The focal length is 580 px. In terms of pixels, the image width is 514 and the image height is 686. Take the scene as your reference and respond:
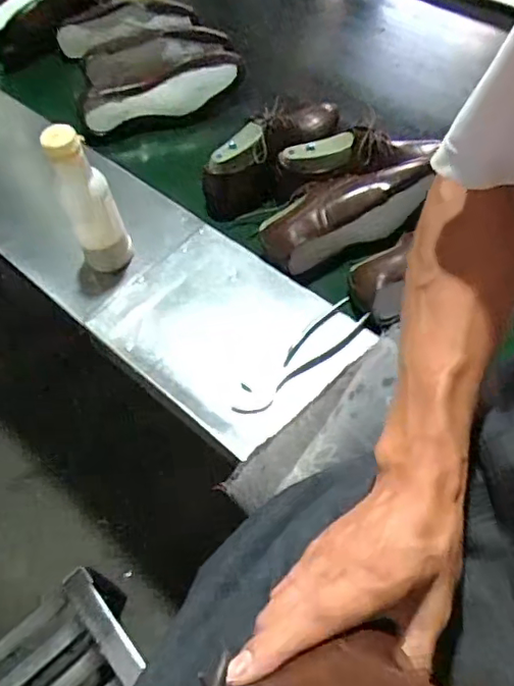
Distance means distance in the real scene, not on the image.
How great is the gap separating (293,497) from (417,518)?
0.193m

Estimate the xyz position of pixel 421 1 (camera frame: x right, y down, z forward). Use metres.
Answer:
(0.325, -0.675, 1.123)

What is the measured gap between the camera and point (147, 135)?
96.6 centimetres

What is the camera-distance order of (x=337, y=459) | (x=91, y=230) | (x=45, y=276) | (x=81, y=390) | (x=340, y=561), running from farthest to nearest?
(x=81, y=390), (x=45, y=276), (x=91, y=230), (x=337, y=459), (x=340, y=561)

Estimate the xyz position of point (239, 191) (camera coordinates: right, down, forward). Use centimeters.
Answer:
(-2.6, -21.8, 82.8)

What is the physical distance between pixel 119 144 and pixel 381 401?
656 millimetres

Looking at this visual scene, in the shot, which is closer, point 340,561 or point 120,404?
point 340,561

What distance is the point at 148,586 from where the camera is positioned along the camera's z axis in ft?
4.285

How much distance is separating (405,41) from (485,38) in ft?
0.510

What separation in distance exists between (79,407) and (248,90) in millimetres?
751

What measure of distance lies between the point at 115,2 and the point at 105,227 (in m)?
0.592

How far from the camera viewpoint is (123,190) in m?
0.810

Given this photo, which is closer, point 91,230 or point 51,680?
point 91,230

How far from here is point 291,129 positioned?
0.837m

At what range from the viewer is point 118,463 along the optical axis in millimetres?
1334

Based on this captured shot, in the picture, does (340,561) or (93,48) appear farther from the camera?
(93,48)

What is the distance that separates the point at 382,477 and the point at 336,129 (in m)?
0.722

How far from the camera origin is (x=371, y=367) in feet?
1.928

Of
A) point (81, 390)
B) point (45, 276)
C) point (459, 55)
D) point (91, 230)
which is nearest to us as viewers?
point (91, 230)

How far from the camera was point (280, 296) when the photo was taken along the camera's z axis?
750mm

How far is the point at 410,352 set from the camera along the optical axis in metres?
0.399

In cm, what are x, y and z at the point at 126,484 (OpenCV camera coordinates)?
(-29.7, 32.3, 134.3)

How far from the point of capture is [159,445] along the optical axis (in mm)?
1332
